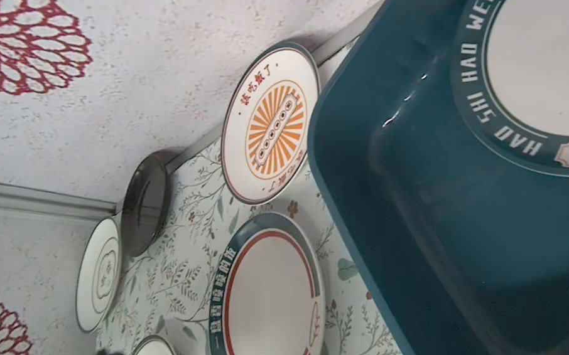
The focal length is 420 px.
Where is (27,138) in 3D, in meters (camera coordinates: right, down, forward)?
(-0.367, -0.058, 0.669)

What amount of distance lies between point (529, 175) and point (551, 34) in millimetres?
90

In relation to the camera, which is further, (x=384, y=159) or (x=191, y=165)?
(x=191, y=165)

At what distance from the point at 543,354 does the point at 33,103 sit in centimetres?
62.1

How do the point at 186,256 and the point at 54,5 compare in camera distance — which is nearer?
the point at 54,5

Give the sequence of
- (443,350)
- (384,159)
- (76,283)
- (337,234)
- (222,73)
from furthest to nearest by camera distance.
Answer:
1. (76,283)
2. (222,73)
3. (337,234)
4. (384,159)
5. (443,350)

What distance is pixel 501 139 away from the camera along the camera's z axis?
25.9 cm

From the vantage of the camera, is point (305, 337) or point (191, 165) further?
point (191, 165)

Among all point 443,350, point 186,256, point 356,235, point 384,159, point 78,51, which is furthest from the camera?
point 186,256

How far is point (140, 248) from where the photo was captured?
68.5 centimetres

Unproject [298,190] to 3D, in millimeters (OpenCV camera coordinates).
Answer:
(18, 12, 452)

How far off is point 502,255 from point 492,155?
0.066m

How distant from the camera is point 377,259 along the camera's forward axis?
0.918 ft

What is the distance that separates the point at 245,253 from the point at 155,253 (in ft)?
0.795

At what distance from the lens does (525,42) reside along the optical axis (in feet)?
0.877

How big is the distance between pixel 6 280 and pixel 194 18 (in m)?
0.580

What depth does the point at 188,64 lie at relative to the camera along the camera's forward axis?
21.17 inches

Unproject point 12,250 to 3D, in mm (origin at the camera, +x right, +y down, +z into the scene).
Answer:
(-459, 113, 809)

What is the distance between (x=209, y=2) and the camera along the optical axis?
451 millimetres

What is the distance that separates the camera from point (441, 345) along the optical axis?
24.7cm

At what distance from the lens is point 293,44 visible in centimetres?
47.4

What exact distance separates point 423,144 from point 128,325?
0.557 meters

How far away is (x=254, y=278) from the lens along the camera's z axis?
472 mm
